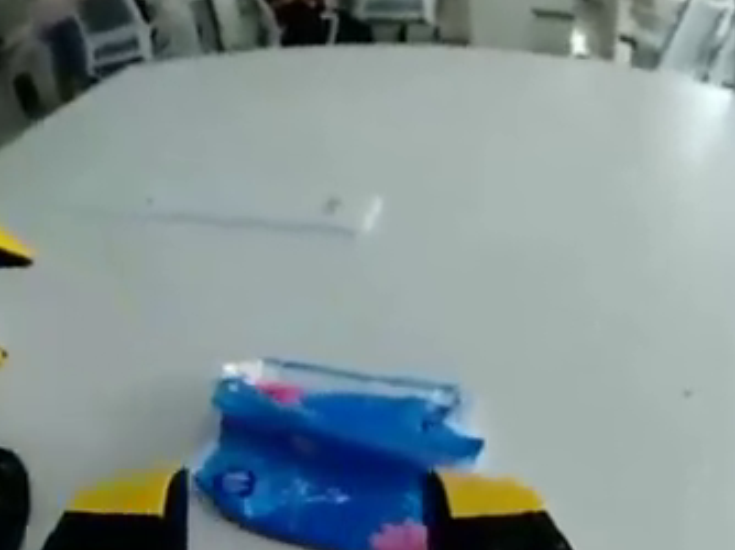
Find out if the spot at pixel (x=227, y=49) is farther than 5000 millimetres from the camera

No.

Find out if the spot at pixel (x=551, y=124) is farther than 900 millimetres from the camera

No.

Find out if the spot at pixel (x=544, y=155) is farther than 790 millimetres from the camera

No.

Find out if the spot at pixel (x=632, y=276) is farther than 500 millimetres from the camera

No.

